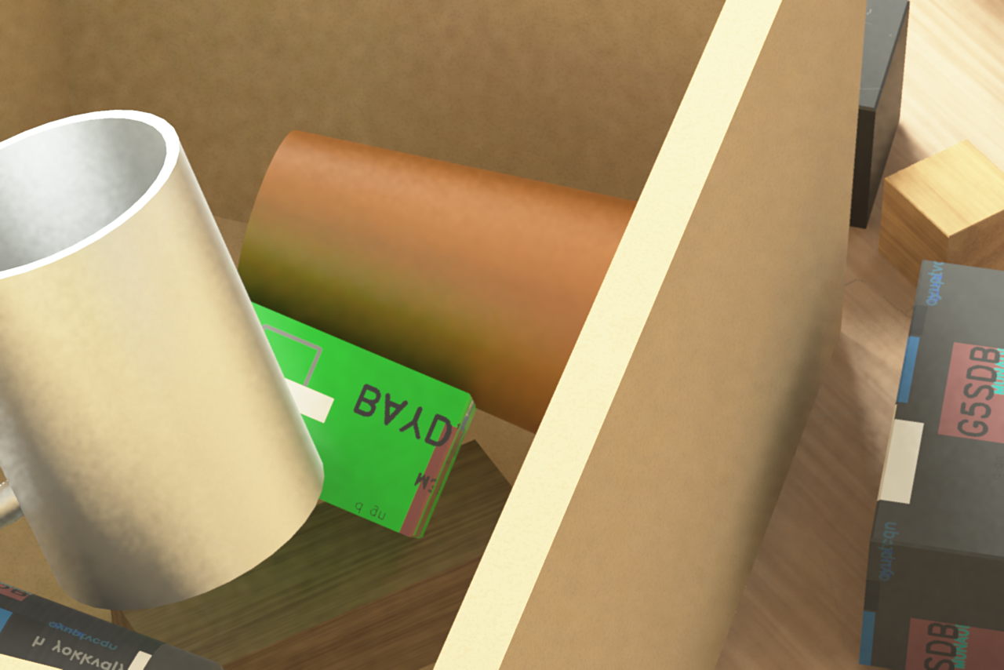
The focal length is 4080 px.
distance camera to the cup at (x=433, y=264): 110.5 cm
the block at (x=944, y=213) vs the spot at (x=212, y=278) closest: The spot at (x=212, y=278)
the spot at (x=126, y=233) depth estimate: 96.8 cm
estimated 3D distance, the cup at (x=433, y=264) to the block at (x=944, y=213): 20.9 cm
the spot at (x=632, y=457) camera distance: 96.8 cm
